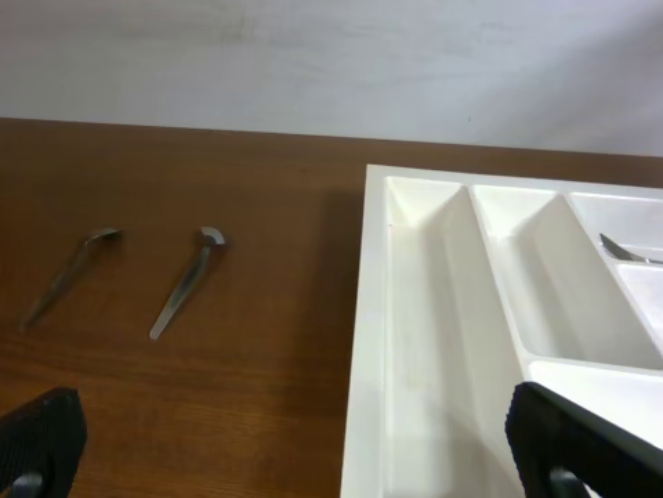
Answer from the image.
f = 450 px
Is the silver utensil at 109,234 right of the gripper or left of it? left
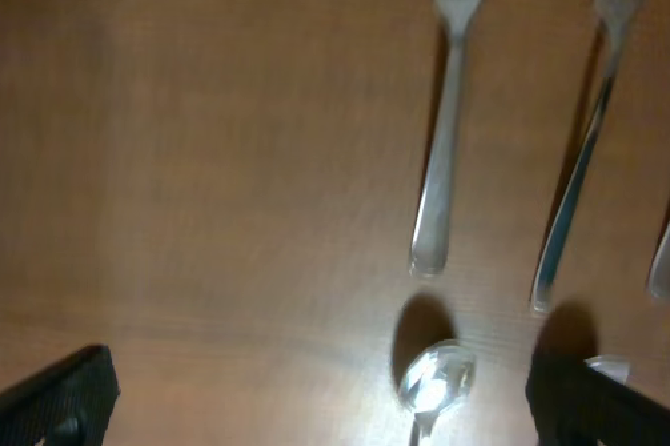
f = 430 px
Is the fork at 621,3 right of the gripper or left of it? right
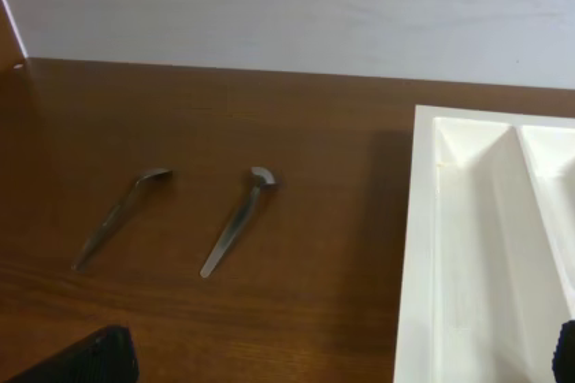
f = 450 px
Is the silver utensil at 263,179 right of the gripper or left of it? left
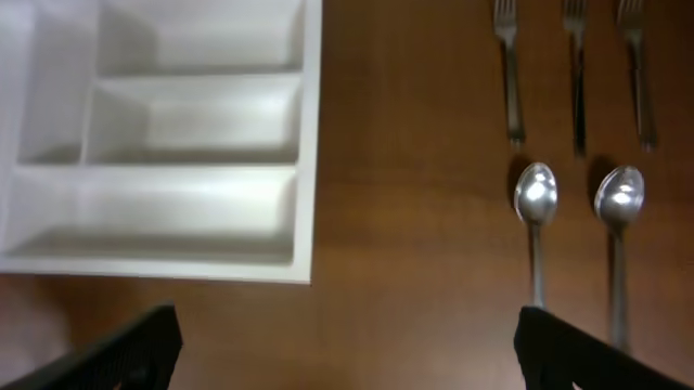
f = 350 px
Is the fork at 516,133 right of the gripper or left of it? right
